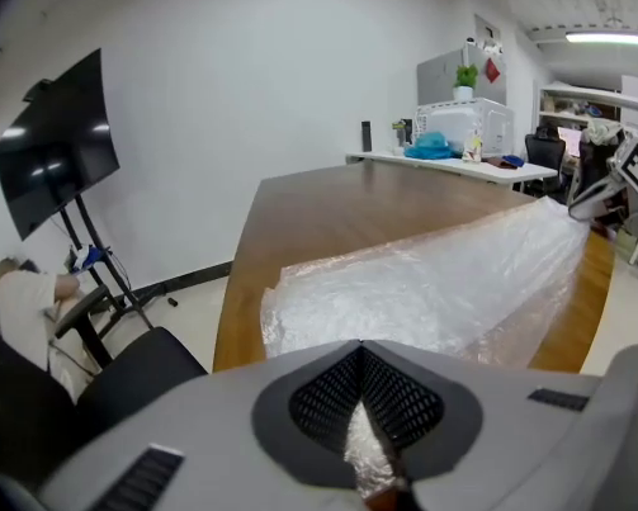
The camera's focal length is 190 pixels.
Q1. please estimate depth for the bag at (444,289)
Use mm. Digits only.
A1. 142

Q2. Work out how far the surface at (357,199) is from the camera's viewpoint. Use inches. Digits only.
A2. 13.9

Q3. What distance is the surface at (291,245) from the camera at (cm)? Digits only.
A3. 24.6

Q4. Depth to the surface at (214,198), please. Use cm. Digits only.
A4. 121.3

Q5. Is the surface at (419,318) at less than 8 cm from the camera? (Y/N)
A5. N

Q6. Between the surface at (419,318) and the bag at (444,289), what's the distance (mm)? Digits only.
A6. 41

